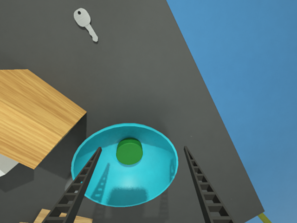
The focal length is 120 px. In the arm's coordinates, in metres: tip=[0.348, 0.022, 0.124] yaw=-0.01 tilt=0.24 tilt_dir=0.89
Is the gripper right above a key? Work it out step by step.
Key: pixel (85, 22)
Spot straight below the gripper: (139, 126)
Gap right in the image ≈ -0.063 m
Gap up in the image ≈ 0.150 m
Image right, in the arm's axes = (cos(yaw), sin(yaw)) = (cos(-0.01), sin(-0.01)) = (1.000, -0.010)
Image up, in the arm's axes = (-sin(yaw), cos(yaw)) = (0.010, 1.000)
Move = gap right × image right + gap up × image up = -0.063 × (1.000, -0.010) + 0.150 × (0.010, 1.000) = (-0.061, 0.151) m
Target = tip + move = (0.348, 0.022) + (-0.061, 0.151) = (0.287, 0.173) m
Distance to move = √((-0.061)² + 0.151²) = 0.163 m
Lined up (within 0.02 m)? 0.163 ≥ 0.02, so no
